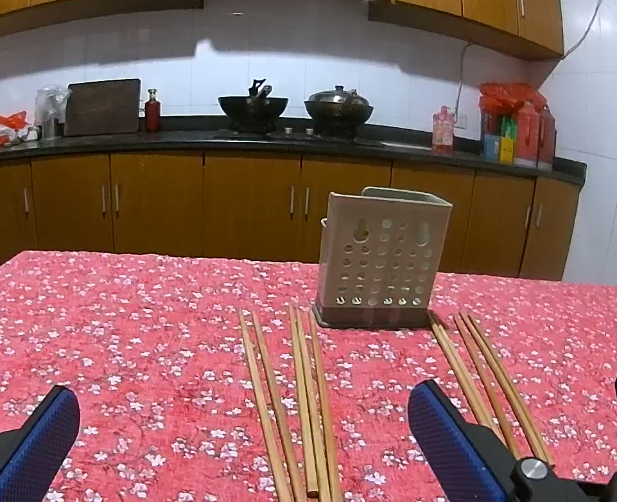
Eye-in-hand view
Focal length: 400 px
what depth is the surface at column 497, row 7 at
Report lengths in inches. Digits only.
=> 63.9
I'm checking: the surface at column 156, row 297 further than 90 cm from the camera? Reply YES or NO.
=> NO
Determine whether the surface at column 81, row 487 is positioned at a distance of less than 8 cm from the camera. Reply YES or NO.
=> NO
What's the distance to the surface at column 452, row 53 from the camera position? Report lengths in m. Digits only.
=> 2.024
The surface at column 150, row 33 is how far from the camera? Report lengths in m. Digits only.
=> 1.747
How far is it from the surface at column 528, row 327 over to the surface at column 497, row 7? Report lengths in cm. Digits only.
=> 194.1
